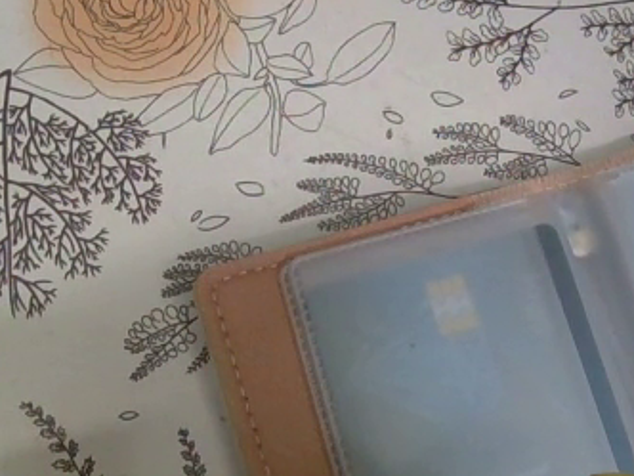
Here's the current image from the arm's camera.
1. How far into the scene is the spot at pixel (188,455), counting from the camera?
About 13.5 cm from the camera.
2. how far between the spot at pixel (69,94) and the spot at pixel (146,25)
2.1 cm or so.
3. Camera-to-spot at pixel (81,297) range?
The camera is 13.8 cm from the spot at pixel (81,297).
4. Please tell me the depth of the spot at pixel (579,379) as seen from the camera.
Depth: 14.4 cm.
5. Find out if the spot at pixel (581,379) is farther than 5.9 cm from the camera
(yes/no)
Yes
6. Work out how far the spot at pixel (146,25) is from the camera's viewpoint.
The spot at pixel (146,25) sits about 15.2 cm away.
